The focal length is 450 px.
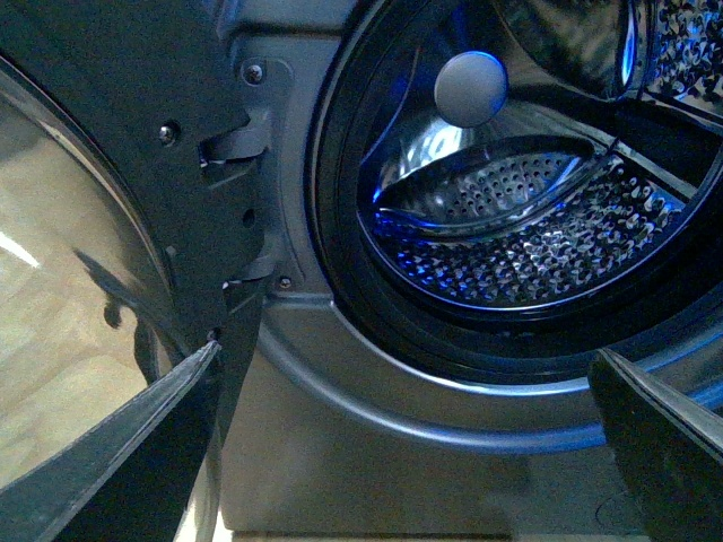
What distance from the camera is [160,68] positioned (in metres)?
0.191

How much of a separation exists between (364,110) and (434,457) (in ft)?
1.147

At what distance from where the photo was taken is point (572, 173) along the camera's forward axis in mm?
717

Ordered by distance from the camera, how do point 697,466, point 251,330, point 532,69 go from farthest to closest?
point 532,69 > point 251,330 > point 697,466

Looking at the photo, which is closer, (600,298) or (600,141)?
(600,298)

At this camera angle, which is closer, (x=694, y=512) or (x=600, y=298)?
(x=694, y=512)

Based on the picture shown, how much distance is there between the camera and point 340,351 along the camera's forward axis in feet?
1.269

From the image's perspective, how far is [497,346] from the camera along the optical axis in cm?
44.9

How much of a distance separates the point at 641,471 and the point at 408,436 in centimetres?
36.6

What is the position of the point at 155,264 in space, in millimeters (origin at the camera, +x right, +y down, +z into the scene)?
(-95, -6, 206)

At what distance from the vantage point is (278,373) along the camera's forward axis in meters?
0.388

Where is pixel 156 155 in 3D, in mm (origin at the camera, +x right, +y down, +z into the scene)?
(-91, -55, 200)

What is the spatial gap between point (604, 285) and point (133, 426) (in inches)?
20.85

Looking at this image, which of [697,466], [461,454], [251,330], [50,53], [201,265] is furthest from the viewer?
[461,454]

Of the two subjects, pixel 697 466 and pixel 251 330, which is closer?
pixel 697 466

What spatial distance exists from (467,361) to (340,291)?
151 mm

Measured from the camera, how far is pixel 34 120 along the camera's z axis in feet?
0.477

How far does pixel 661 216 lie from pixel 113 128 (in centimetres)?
54.8

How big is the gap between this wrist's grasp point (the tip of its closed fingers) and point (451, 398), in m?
0.345

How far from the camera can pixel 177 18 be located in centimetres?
19.4

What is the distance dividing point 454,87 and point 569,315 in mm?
408

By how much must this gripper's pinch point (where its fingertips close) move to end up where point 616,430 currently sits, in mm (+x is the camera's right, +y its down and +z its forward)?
(41, 12, -13)

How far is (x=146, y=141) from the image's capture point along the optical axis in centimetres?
19.3

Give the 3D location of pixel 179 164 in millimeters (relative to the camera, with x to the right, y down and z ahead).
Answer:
(-87, -54, 214)

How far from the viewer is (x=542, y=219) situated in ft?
2.187

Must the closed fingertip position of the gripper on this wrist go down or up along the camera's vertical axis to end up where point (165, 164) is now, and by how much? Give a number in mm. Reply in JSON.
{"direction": "up", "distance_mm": 70}

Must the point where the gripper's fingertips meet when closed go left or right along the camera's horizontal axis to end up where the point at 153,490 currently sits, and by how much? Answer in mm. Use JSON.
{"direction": "left", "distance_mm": 45}
